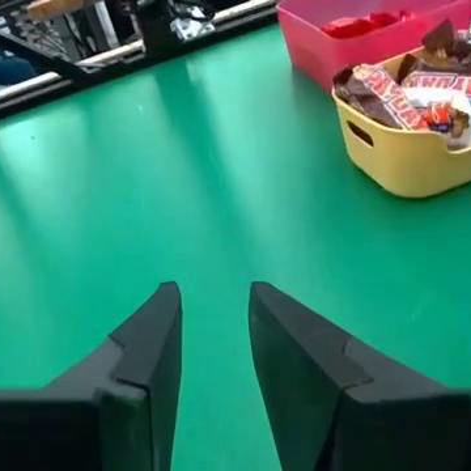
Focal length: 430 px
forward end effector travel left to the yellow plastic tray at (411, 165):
16.6 centimetres
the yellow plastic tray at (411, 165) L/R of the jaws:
right
